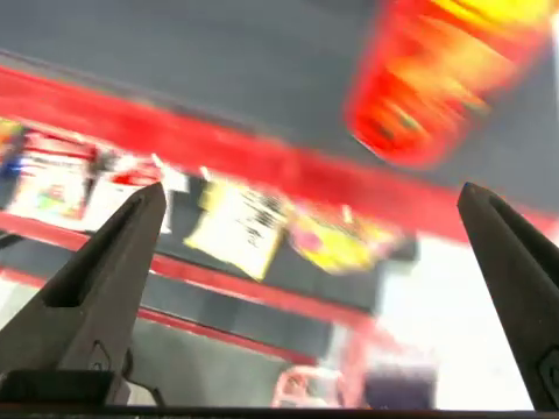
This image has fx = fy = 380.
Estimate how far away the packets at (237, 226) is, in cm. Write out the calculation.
Actual size ≈ 13.3 cm
Opposite edges: (204, 213), (277, 243)
Size in pixels = √((277 − 204)² + (243 − 213)²) = 79 px
Distance = focal length × actual size ÷ size in pixels = 380 × 13.3 ÷ 79 = 64.0 cm
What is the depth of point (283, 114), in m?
0.256
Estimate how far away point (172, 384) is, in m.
1.027
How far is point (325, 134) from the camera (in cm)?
25.3
